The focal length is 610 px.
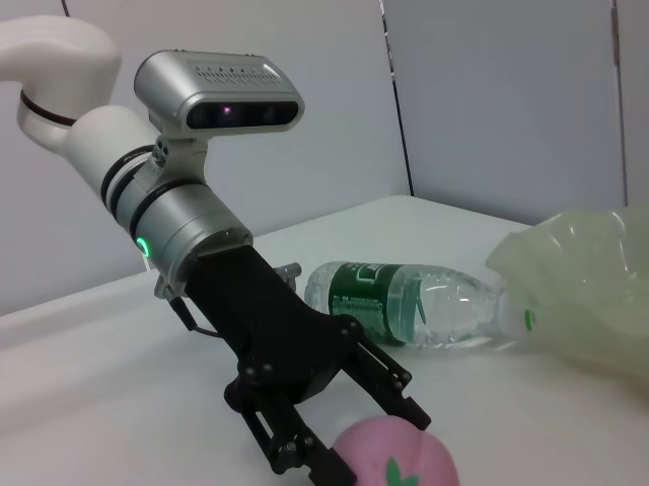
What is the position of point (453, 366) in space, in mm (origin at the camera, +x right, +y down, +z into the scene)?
(87, 86, 437)

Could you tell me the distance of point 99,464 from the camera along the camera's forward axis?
41.2 centimetres

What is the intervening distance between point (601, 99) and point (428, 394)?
32.6cm

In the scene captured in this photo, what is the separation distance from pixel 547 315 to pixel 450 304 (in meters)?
0.07

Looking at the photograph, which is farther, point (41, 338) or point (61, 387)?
point (41, 338)

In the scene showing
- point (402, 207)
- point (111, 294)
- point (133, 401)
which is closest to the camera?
point (133, 401)

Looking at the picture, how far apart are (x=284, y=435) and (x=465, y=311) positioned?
197 mm

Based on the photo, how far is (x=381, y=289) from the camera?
1.505ft

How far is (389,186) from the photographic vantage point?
92.3 centimetres

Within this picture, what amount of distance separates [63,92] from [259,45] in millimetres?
437

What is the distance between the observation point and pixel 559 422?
35.7cm

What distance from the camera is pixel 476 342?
1.452 feet

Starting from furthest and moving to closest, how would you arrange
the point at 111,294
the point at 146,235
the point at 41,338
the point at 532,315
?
the point at 111,294
the point at 41,338
the point at 532,315
the point at 146,235

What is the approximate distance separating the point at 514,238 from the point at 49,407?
39.8 centimetres

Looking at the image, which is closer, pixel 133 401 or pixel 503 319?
pixel 503 319

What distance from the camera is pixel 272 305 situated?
0.33 meters

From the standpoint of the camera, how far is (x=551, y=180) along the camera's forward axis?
0.65 m

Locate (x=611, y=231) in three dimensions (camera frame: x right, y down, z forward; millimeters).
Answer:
(228, -11, 504)

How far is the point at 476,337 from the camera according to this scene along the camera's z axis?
17.29 inches

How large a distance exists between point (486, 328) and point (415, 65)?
19.09 inches

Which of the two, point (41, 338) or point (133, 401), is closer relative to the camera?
point (133, 401)

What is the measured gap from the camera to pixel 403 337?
459 millimetres

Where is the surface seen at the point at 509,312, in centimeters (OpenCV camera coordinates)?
(12.0, 4.6, 41.5)
